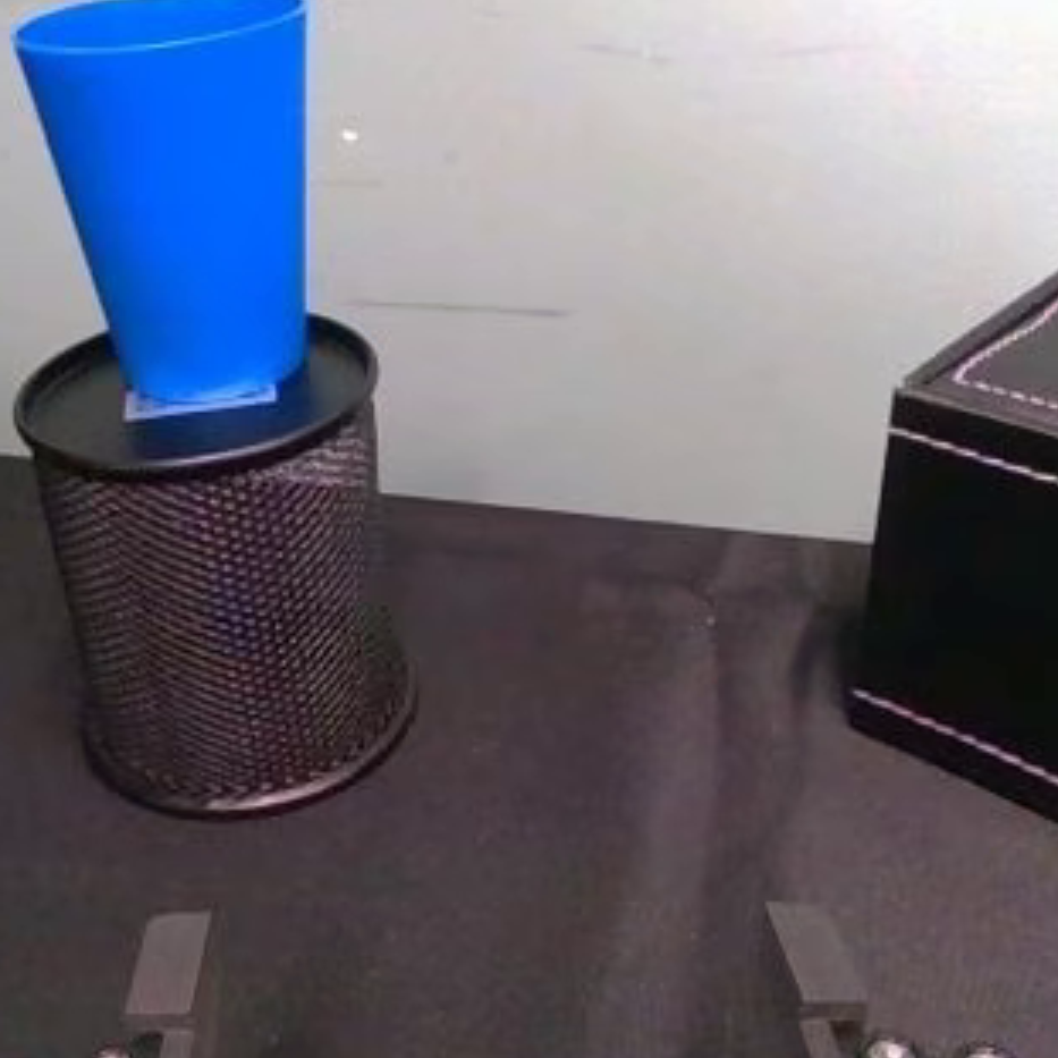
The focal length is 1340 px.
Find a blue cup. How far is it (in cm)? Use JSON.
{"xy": [168, 93], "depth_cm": 26.3}
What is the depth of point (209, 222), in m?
0.281
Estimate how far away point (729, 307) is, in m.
0.650
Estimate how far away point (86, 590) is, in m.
0.308
